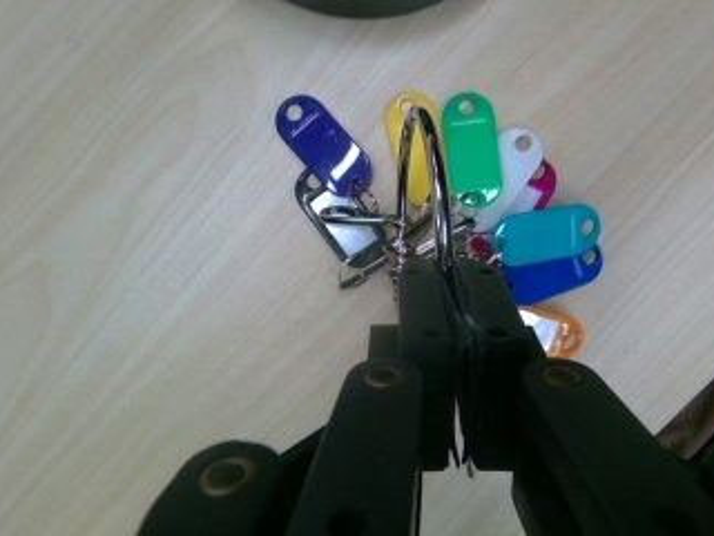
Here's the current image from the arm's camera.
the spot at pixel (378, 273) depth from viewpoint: 21.1 cm
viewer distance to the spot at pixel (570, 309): 21.1 cm
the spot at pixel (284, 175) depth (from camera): 20.6 cm
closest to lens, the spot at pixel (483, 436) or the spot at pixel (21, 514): The spot at pixel (483, 436)
